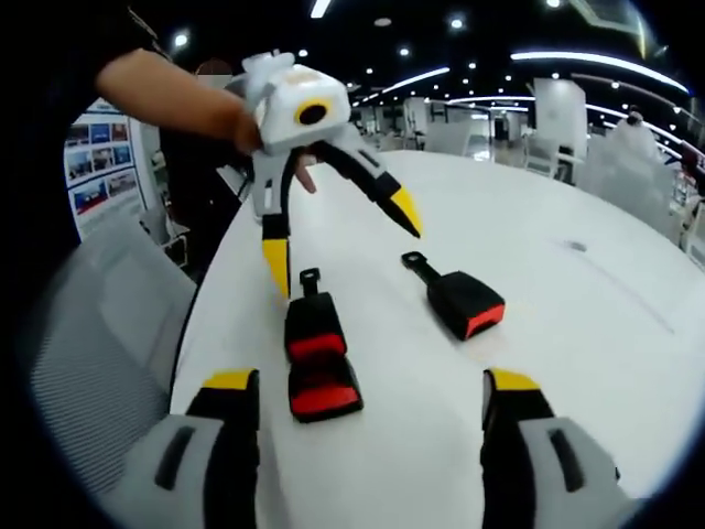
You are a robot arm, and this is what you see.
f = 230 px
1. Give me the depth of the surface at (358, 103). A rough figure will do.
512 cm
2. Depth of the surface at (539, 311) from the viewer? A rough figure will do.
19 cm
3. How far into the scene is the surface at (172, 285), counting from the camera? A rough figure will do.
28 cm
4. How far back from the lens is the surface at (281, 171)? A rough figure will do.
18 cm
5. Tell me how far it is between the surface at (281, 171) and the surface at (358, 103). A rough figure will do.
666 cm
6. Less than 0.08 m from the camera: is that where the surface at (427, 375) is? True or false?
false
